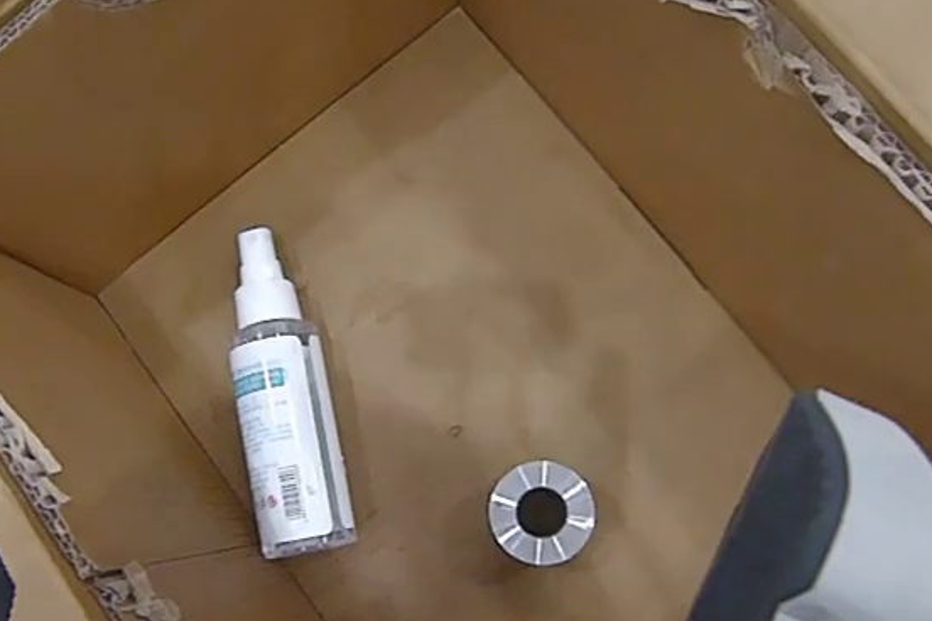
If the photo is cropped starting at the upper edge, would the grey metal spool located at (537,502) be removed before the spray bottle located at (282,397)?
no

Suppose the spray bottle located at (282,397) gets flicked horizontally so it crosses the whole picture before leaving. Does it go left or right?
right

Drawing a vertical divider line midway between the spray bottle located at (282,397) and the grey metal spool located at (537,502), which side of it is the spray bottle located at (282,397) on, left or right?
left

